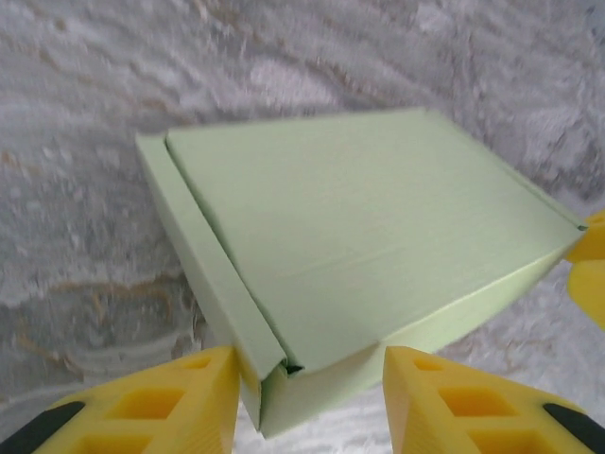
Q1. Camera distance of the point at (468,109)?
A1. Roughly 30.4 cm

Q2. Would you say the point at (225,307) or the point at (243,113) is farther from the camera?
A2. The point at (243,113)

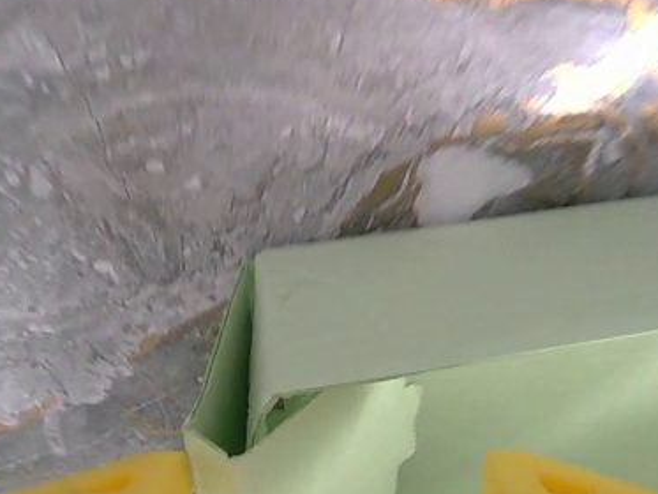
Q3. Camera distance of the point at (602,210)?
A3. Roughly 12.8 cm

